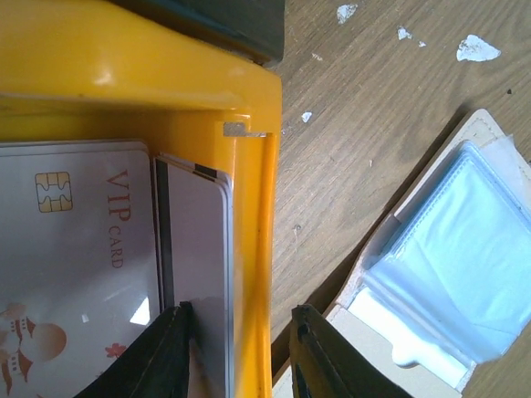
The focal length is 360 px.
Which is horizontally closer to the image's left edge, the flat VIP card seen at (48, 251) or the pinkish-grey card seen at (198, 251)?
the flat VIP card
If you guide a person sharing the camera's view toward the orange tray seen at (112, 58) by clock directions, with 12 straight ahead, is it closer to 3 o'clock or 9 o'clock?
9 o'clock
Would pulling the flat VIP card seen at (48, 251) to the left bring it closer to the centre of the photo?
no
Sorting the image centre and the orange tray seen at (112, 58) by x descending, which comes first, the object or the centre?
the centre
